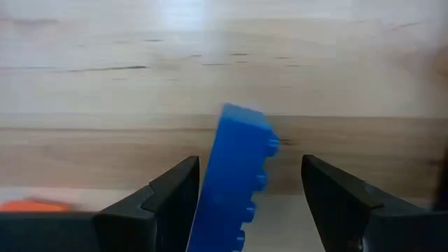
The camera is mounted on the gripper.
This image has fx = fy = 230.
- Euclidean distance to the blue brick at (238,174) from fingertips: 2 cm
